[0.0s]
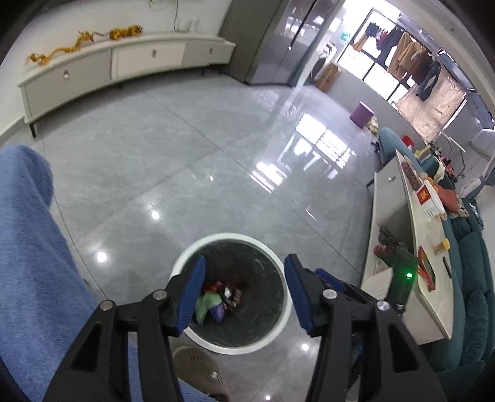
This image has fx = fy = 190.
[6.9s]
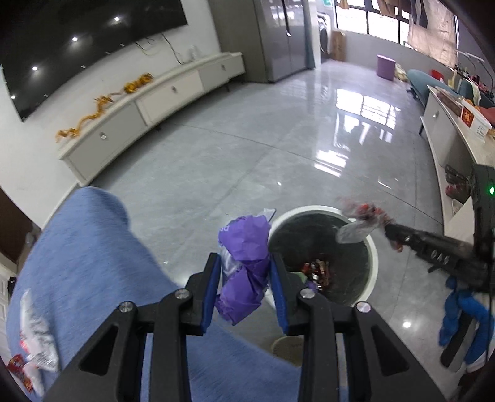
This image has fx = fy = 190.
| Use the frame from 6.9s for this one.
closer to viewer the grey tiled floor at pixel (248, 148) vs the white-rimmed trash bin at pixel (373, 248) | The white-rimmed trash bin. |
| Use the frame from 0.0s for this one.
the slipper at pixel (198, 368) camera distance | 0.368 meters. |
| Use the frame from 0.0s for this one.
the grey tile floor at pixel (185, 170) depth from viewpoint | 0.794 meters. |
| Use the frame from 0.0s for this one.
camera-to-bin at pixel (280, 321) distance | 0.330 meters. |
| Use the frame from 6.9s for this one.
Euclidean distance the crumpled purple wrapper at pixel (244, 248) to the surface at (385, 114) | 1.726 meters. |
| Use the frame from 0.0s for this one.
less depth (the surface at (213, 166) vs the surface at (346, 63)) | The surface at (213, 166). |
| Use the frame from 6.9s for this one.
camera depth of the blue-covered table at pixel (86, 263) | 0.160 meters. |
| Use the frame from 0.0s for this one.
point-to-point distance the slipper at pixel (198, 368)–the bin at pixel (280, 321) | 0.290 meters. |
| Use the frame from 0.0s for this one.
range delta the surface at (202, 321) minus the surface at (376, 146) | -1.675 meters. |
